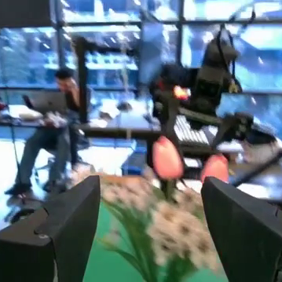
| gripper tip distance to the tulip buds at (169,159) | 228 mm. |
